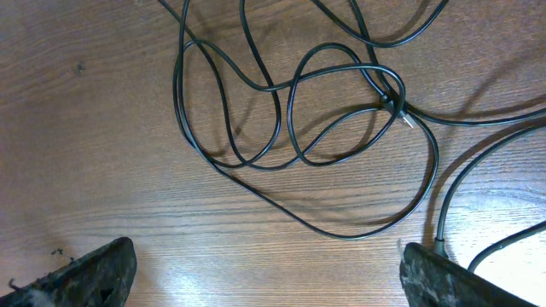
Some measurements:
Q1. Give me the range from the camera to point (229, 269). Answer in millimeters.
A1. Its depth is about 274 mm.

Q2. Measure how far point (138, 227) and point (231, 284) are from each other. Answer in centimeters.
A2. About 11.6 cm, straight-line.

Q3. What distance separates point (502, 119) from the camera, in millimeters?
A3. Close to 189 mm.

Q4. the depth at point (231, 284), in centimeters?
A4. Somewhere near 27.7 cm.

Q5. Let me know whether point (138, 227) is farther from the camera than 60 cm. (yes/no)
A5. No.

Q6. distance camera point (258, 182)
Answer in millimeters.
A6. Approximately 247 mm.

